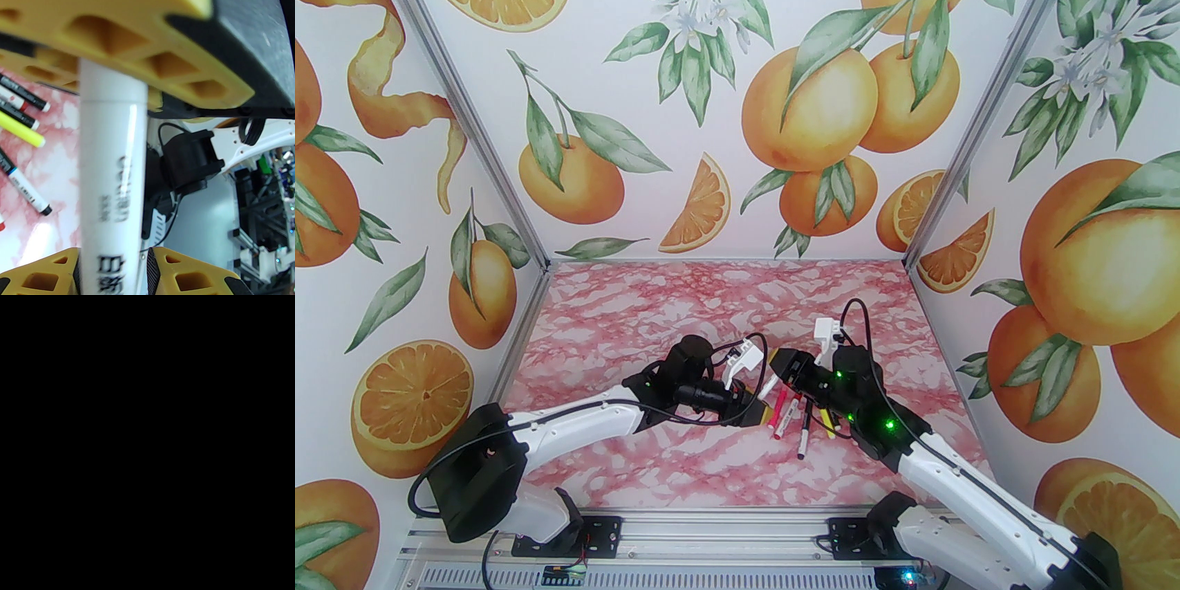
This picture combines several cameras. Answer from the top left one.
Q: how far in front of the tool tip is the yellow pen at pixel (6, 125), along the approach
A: 189 mm forward.
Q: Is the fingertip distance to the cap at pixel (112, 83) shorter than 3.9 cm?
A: No
